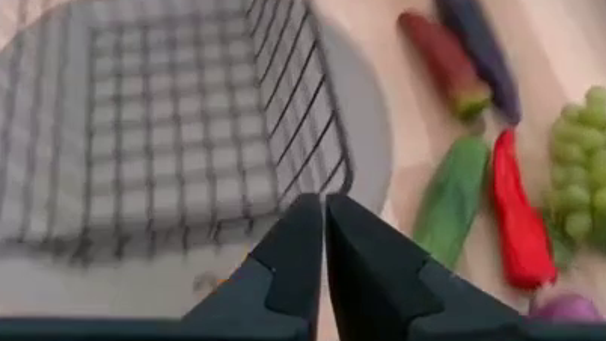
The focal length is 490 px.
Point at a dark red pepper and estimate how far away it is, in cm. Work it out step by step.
Pixel: (526, 255)
Endpoints: (497, 141), (534, 287)
Apparent size = √((534 - 497)² + (287 - 141)²) = 151 px
Actual size ≈ 11.4 cm
Depth = focal length × actual size / apparent size = 490 × 11.4 / 151 = 37.0 cm
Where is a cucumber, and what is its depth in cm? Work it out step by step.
Pixel: (452, 196)
Endpoints: (427, 188), (476, 208)
Apparent size = √((476 - 427)² + (208 - 188)²) = 53 px
Actual size ≈ 3.8 cm
Depth = focal length × actual size / apparent size = 490 × 3.8 / 53 = 35.1 cm
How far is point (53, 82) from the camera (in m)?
0.444
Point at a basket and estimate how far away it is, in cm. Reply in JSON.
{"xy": [151, 130], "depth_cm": 42.4}
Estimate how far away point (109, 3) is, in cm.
49.5
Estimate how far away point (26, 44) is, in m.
0.467
